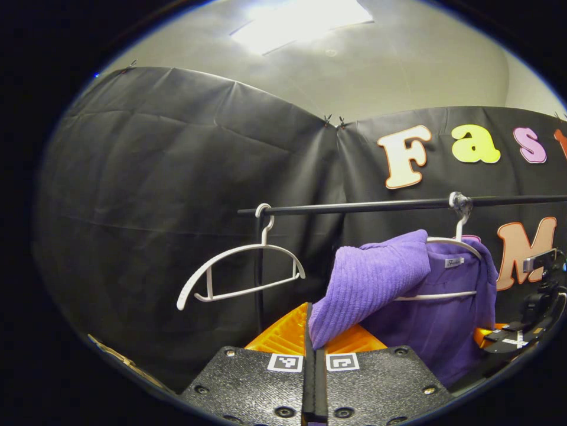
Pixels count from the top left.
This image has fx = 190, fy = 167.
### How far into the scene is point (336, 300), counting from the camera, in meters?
0.10

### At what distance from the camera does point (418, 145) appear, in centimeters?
63

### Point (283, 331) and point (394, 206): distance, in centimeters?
25

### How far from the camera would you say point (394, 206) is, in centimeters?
25

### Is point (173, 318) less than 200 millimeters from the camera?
No.

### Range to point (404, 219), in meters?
0.66

